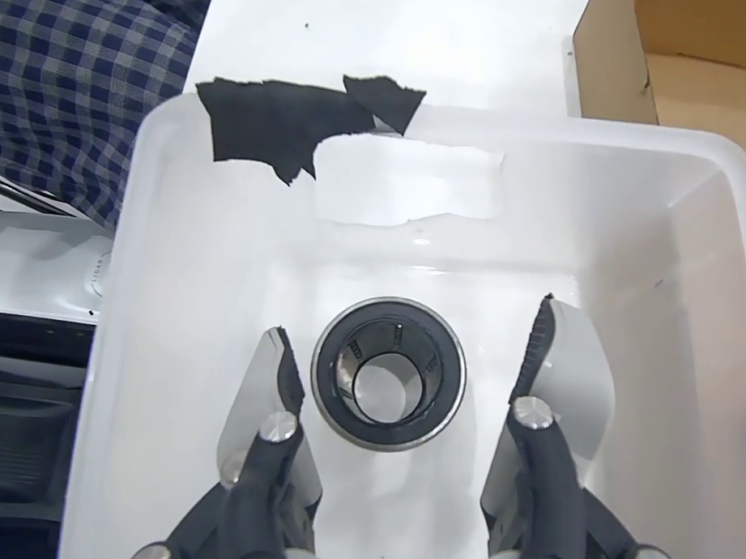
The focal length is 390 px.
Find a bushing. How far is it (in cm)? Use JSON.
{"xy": [328, 384], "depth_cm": 12.3}
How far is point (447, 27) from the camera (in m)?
0.25
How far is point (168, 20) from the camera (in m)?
0.31
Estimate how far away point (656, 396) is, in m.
0.15
